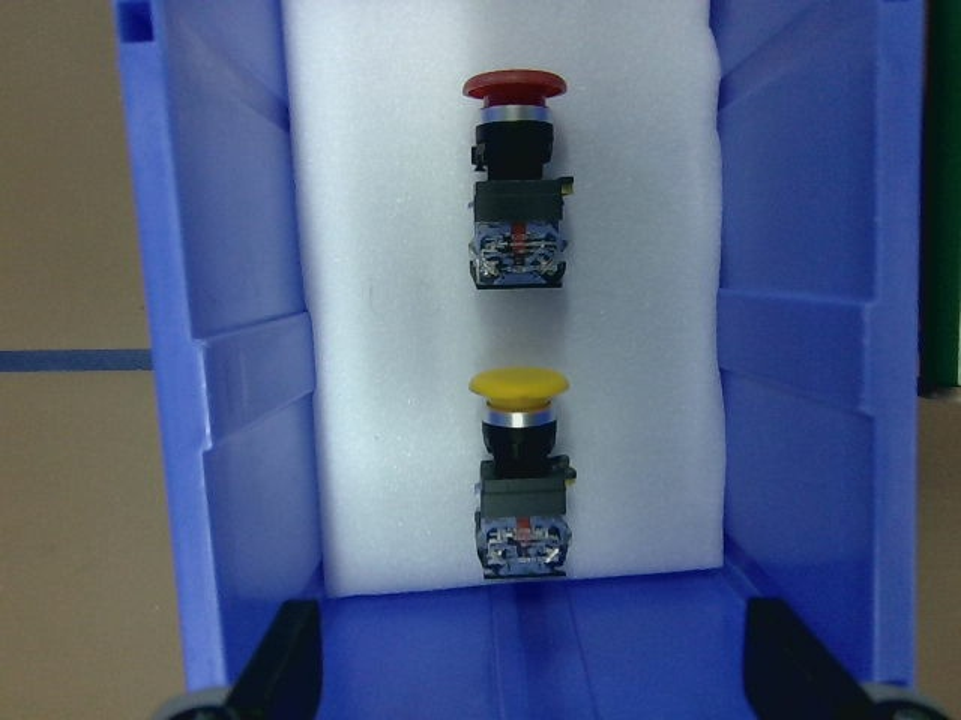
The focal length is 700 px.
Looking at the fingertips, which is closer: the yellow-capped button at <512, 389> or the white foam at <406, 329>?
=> The yellow-capped button
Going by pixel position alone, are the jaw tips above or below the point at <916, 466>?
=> Below
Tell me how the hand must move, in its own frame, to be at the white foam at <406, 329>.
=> 46 mm left; 57 mm up; 134 mm forward
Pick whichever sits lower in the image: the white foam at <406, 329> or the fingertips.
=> The fingertips
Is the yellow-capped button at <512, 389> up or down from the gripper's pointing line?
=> Up
